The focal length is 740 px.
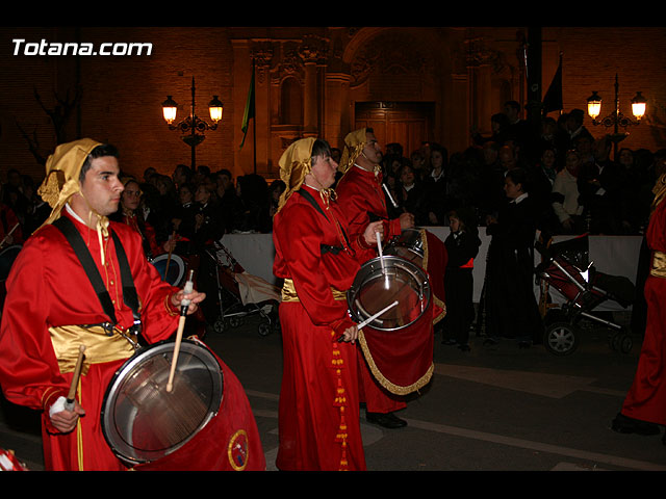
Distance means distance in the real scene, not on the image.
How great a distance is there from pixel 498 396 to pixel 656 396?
1.71m

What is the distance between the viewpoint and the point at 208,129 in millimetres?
24859

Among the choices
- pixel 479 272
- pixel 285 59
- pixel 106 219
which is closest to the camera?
pixel 106 219

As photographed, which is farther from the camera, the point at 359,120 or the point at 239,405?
the point at 359,120

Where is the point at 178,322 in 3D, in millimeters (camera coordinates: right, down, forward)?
(-755, 358, 3617)

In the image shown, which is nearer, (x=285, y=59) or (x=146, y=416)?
(x=146, y=416)

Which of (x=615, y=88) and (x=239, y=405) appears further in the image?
(x=615, y=88)

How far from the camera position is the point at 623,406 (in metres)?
6.03

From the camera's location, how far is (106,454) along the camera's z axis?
3326mm

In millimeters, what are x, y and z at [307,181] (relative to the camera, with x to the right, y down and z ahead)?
(-166, -442, 4809)

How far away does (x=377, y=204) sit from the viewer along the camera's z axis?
6.96m

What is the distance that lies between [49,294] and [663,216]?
451cm

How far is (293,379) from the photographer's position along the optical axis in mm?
4734

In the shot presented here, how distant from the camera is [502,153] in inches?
416

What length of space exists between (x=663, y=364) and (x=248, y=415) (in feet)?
12.3

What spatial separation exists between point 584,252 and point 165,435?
24.0ft

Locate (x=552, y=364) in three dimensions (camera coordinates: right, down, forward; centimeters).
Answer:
(255, 134, 861)

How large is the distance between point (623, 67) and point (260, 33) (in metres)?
12.8

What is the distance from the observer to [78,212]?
11.5ft

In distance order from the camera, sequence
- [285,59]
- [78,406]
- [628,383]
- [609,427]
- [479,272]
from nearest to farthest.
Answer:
[78,406] < [609,427] < [628,383] < [479,272] < [285,59]

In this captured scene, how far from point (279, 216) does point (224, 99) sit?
70.4ft

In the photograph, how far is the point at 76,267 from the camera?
3.37 meters

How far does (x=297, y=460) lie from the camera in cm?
468
